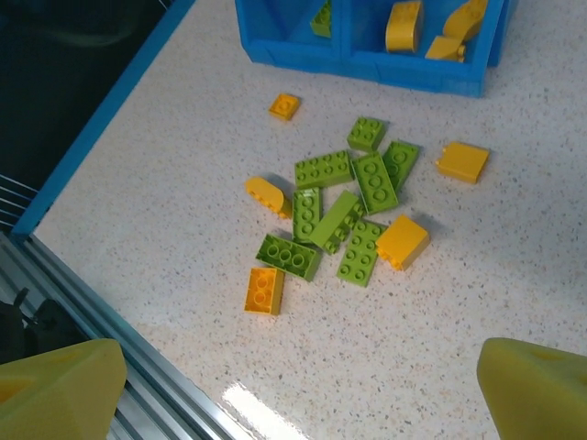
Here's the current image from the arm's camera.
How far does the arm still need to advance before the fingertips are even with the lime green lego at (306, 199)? about 30.9 cm
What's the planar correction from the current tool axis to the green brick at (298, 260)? right: 0.1 cm, down: 13.2 cm
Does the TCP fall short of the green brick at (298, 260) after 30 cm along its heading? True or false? false
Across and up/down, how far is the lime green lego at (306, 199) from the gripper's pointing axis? right: 1.1 cm, down: 8.3 cm
